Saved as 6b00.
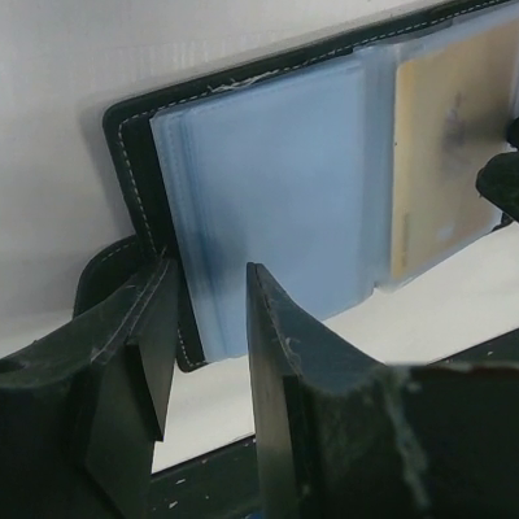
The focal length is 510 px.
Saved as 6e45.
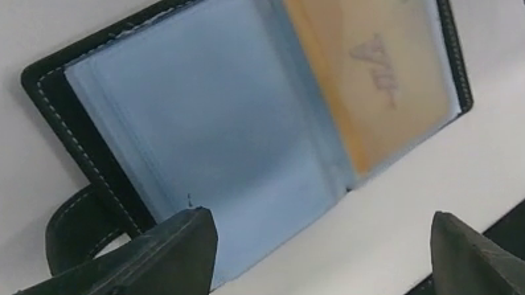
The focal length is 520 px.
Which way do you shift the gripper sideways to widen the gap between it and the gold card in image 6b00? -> Left
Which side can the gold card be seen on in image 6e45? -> Right
